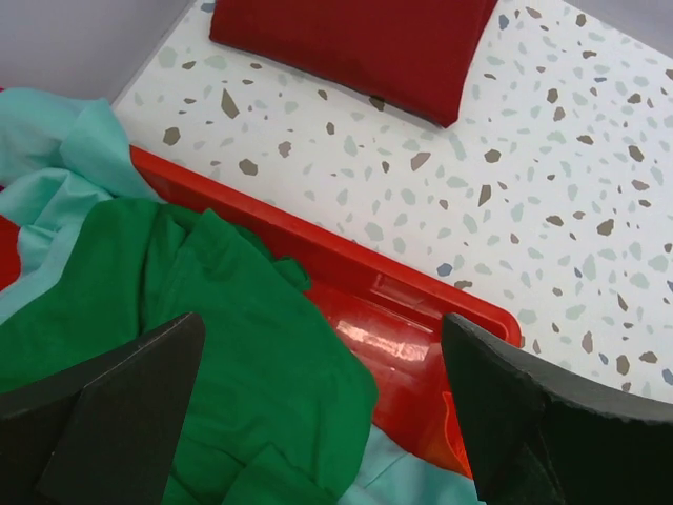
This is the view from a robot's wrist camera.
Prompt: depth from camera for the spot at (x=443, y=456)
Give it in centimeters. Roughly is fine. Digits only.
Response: 27

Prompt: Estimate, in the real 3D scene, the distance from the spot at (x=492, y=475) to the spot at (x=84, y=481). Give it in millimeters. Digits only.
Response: 91

